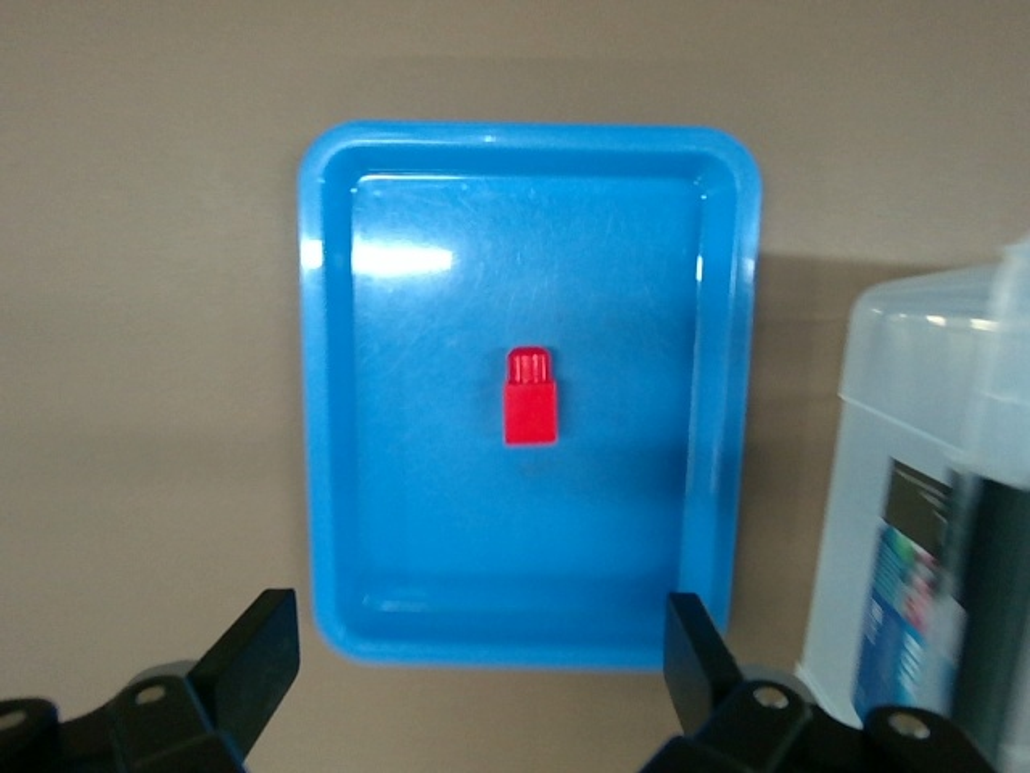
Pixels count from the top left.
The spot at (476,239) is 0.00 metres above the table.
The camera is 0.40 metres above the table.
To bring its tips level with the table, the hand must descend 0.25 metres.
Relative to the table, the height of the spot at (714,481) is 0.02 metres.
